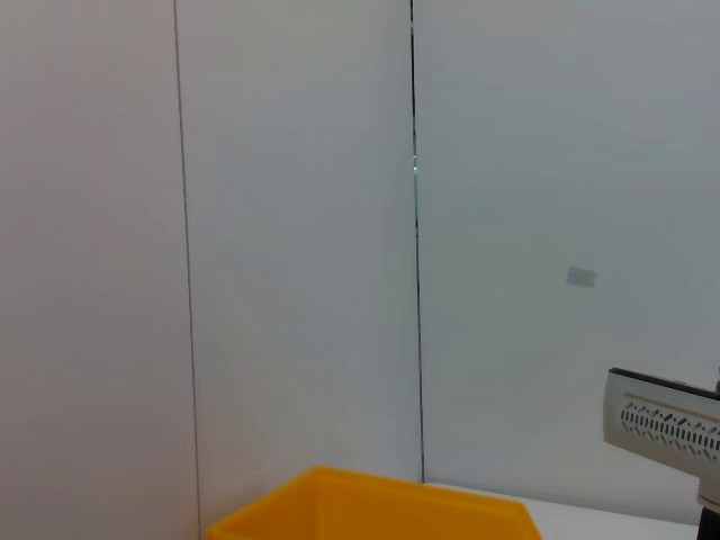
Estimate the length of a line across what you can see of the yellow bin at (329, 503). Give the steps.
Actual size ~ 19.6 cm
Opposite edges: (253, 503), (520, 503)
Apparent size = 520 - 253 = 267 px
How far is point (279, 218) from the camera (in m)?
0.618
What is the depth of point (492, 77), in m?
0.815
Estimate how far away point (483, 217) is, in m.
0.829
